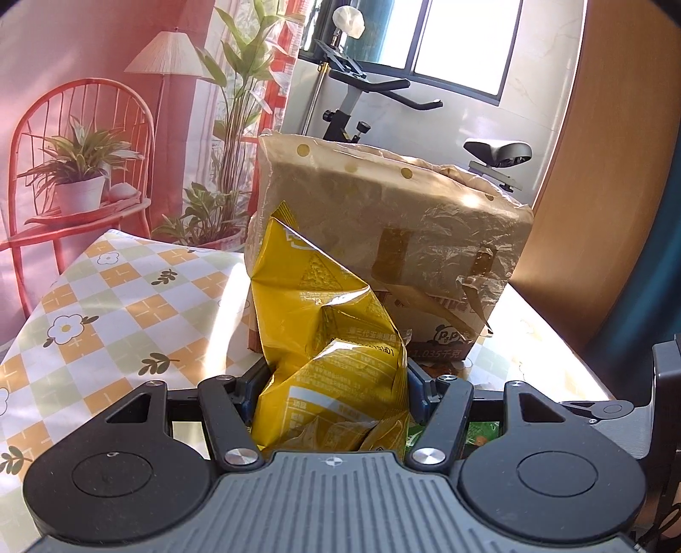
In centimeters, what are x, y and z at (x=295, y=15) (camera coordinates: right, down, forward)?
(-12.8, -89.9, 75.8)

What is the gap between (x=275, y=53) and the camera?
2.661 ft

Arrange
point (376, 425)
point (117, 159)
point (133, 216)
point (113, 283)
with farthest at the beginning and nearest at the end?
1. point (133, 216)
2. point (117, 159)
3. point (113, 283)
4. point (376, 425)

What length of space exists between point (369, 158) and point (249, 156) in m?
0.87

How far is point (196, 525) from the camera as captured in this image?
0.128ft

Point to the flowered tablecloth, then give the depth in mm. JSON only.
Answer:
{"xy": [106, 306], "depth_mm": 340}

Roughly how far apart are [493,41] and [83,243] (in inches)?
68.84

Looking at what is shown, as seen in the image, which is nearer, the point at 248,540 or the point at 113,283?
the point at 248,540

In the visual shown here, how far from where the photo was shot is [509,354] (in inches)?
17.43

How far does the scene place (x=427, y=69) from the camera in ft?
4.09

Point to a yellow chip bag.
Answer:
[323, 348]

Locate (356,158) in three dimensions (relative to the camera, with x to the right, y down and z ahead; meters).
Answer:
(0.018, -0.105, 0.242)

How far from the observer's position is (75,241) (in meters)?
0.60

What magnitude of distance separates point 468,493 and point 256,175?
1.14 m

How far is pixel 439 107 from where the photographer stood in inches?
45.03

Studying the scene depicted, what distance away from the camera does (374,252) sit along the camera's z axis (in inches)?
11.37

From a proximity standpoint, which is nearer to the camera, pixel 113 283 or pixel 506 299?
pixel 113 283

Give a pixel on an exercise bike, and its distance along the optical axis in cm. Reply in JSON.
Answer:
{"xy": [349, 101], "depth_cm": 111.1}

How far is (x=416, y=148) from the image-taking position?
4.184 feet

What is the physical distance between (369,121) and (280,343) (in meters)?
1.49
